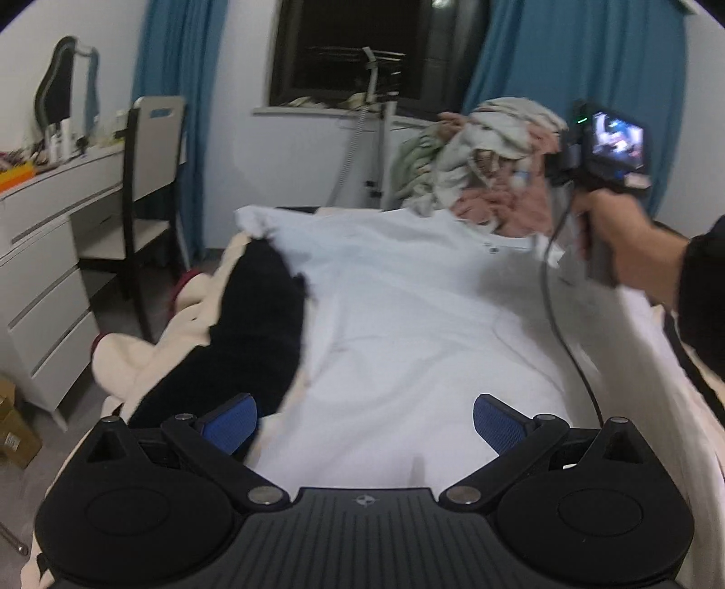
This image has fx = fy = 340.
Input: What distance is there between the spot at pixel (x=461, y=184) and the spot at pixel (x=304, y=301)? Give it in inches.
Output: About 40.6 in, straight-line.
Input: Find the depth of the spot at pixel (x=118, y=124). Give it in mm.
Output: I'd estimate 1072 mm.
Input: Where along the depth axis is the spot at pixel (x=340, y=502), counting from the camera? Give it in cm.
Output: About 5.8 cm.
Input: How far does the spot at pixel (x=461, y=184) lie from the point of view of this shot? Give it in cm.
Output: 116.9 cm or so.
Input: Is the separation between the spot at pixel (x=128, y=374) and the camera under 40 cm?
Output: yes
